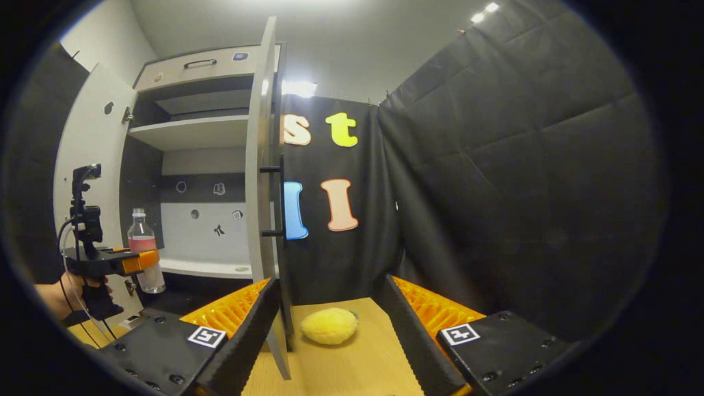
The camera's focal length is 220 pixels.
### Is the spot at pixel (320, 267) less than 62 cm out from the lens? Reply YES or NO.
NO

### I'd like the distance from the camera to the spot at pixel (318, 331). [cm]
52.8

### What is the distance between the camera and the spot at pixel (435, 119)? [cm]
91.9

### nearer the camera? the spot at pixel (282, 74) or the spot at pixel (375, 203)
spot at pixel (282, 74)

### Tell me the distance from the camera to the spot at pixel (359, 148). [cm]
129.9

